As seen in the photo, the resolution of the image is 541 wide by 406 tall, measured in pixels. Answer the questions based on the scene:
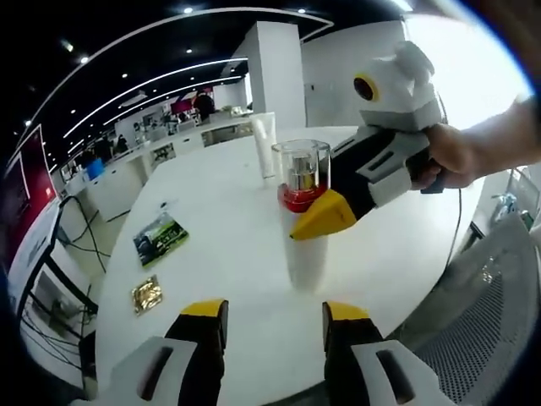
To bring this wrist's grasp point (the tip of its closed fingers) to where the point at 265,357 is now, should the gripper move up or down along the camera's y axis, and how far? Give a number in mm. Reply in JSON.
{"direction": "down", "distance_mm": 99}

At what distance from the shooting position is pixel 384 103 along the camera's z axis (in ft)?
0.320

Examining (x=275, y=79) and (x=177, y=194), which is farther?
(x=275, y=79)

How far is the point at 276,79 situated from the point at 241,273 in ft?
9.458

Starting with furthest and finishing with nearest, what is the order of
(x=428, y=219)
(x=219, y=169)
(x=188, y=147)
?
(x=188, y=147) → (x=219, y=169) → (x=428, y=219)

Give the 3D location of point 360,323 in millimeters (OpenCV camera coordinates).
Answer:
(44, 54, 75)

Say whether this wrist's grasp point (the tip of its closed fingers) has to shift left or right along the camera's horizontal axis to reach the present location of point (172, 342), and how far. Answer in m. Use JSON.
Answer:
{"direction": "left", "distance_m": 0.042}

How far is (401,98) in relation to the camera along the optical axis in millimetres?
80

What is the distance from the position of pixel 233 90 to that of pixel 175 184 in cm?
571.9

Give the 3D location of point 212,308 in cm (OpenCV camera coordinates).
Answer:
(-3.7, 5.0, 8.8)

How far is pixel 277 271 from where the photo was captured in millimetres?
247

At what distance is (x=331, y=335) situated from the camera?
72mm

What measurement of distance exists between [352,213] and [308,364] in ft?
0.528

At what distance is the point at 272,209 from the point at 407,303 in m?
0.302

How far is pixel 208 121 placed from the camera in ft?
10.467

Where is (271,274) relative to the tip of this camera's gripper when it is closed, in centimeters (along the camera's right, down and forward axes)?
(-0.5, 2.6, 12.1)

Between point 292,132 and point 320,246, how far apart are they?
3.561ft

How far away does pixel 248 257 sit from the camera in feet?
0.899

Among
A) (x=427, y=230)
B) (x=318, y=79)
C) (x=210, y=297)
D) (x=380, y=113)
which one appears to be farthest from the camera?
(x=318, y=79)

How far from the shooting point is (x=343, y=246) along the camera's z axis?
27.2 cm

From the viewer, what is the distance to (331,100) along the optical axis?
2.553 metres

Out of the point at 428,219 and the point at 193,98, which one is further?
the point at 193,98

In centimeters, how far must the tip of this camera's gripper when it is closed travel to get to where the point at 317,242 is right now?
5.4

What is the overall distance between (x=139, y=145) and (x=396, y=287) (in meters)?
5.528

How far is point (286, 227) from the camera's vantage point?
0.492 ft

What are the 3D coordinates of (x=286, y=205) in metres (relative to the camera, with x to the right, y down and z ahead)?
(0.007, -0.011, 0.139)
